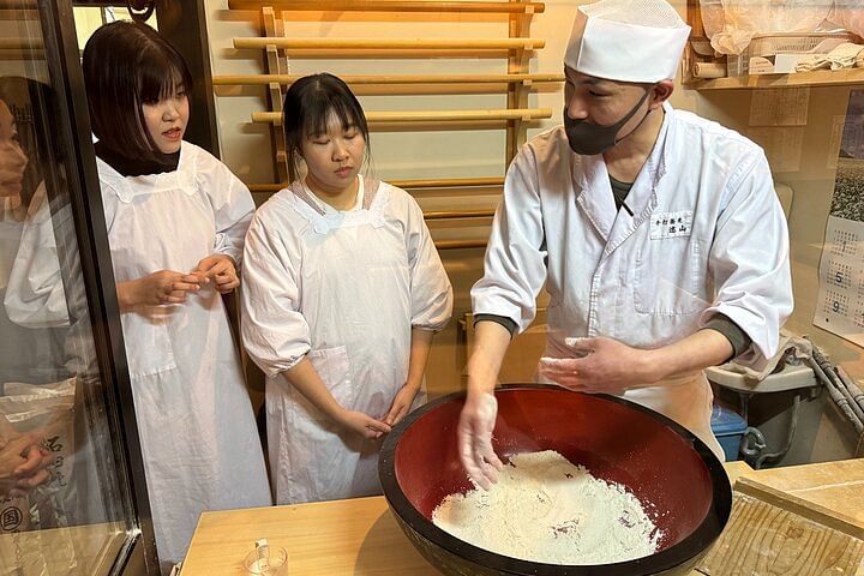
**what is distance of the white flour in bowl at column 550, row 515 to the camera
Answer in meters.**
about 1.47 meters

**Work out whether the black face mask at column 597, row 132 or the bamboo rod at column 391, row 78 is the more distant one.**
the bamboo rod

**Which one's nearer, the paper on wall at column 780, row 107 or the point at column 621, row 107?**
the point at column 621, row 107

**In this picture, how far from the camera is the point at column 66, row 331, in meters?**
about 1.43 meters

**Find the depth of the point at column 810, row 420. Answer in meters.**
about 2.48 meters

